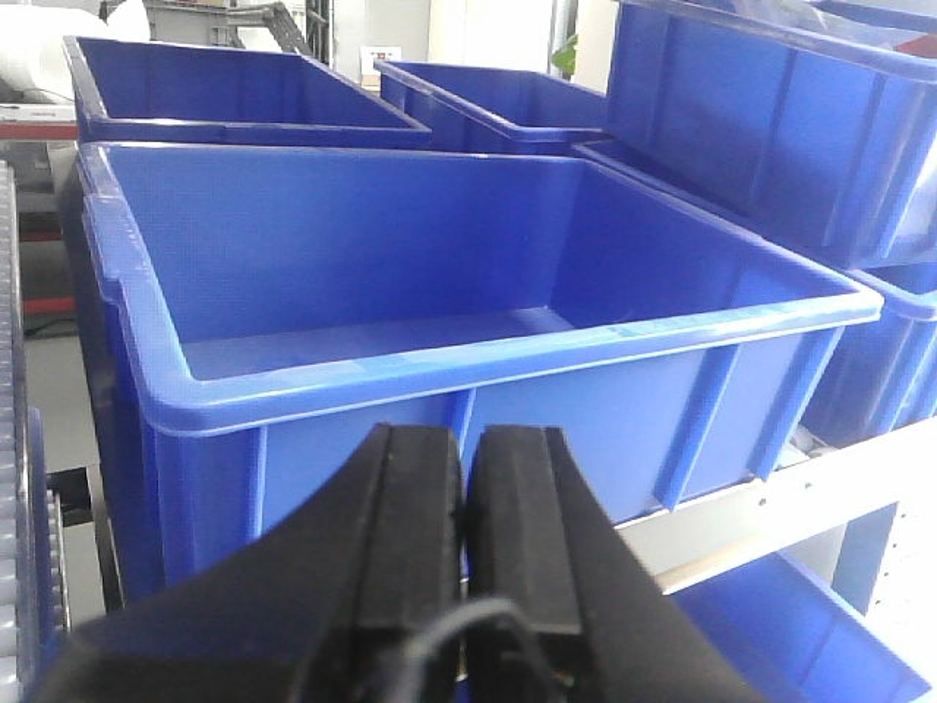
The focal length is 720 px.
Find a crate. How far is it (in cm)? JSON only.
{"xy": [151, 91], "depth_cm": 105.8}
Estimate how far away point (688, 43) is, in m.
0.741
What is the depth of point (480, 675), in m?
0.081
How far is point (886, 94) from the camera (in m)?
0.554
